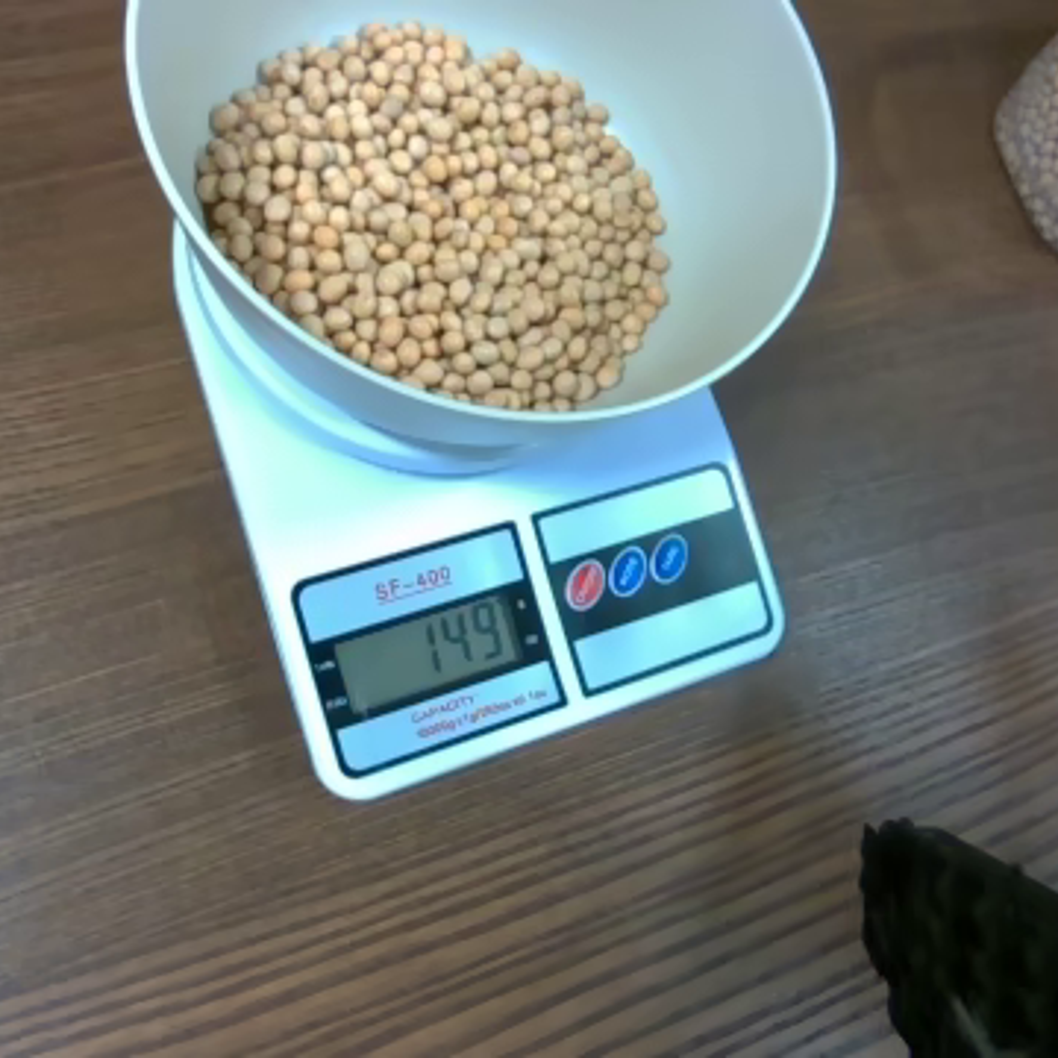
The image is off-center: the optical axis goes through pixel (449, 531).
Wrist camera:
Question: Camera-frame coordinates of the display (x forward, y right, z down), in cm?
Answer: (26.5, -1.1, 3.5)

